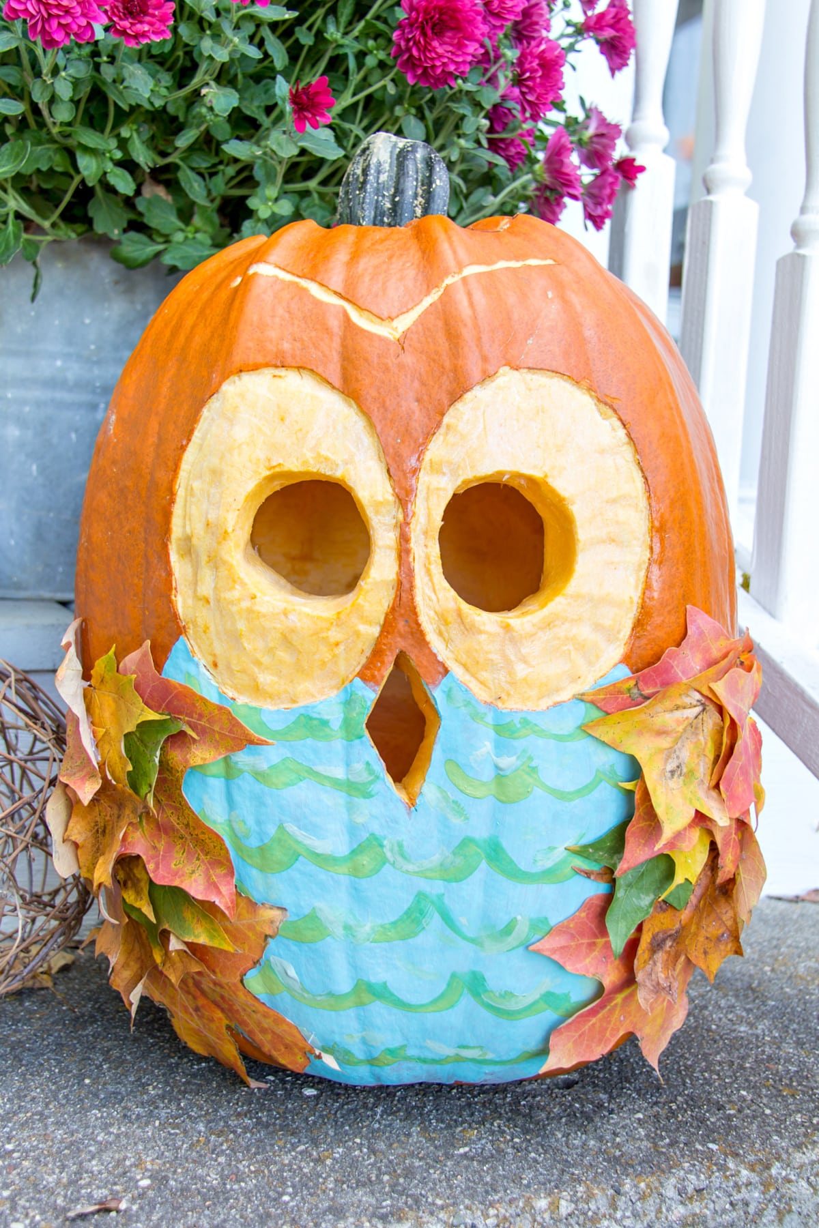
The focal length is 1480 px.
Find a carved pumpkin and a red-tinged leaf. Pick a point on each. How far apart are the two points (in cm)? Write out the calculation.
Carved pumpkin: at (408, 603), depth ≈ 64.2 cm
Red-tinged leaf: at (686, 939), depth ≈ 69.6 cm
Offset in the image plane ≈ 20.4 cm
Depth offset = 69.6 − 64.2 = 5.4 cm
Straight-line distance = √(offset in the image plane² + depth offset²) = √(20.4² + 5.4²) = 21.1 cm
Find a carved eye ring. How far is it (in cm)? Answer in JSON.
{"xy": [568, 538], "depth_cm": 65.9}
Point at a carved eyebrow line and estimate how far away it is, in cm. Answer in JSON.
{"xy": [381, 320], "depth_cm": 65.4}
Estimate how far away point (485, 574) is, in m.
0.832
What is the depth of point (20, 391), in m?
0.855
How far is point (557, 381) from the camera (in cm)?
65.5
